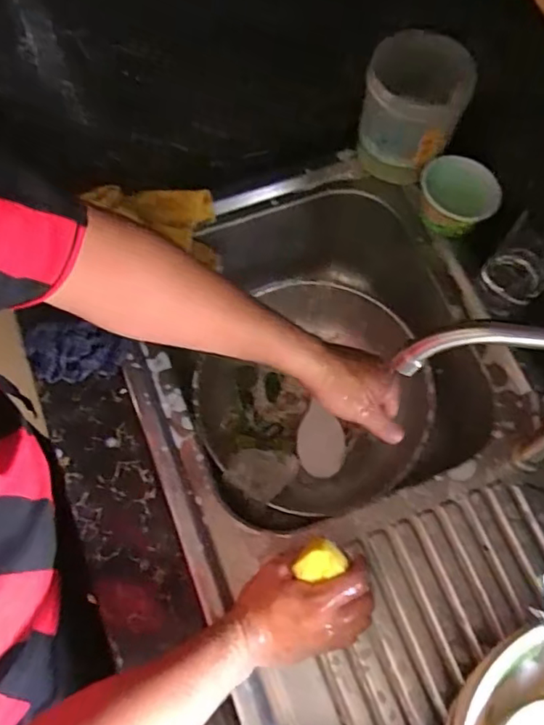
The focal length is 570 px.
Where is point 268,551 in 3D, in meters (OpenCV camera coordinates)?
(-0.003, 0.195, 0.562)

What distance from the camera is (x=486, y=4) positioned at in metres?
0.557

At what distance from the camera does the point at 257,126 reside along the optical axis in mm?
704

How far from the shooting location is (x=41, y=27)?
1.732 feet

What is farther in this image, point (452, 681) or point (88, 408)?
point (88, 408)

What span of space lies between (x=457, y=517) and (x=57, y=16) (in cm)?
60.2

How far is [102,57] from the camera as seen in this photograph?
0.574m

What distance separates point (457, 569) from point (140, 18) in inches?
24.13

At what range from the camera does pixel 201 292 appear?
467mm

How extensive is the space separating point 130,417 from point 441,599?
1.225 ft

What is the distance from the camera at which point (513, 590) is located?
21.53 inches

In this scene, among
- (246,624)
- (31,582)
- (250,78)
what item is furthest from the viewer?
(250,78)

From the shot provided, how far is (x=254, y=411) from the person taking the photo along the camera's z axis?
79.5 cm

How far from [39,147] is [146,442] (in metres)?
0.325

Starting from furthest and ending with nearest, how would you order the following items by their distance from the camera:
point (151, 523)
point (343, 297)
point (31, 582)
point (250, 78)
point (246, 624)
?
point (343, 297), point (250, 78), point (151, 523), point (246, 624), point (31, 582)

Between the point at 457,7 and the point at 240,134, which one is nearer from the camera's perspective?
the point at 457,7

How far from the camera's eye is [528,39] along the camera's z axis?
56.6 cm

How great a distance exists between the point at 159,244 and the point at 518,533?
0.450m

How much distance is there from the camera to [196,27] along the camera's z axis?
58.6cm

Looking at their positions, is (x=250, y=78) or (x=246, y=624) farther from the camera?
(x=250, y=78)

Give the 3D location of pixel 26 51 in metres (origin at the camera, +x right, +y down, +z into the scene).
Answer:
(-0.221, -0.276, 0.539)

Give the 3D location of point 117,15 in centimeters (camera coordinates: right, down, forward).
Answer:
(-14.0, -31.0, 54.3)

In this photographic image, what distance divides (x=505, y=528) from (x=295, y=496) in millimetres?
255
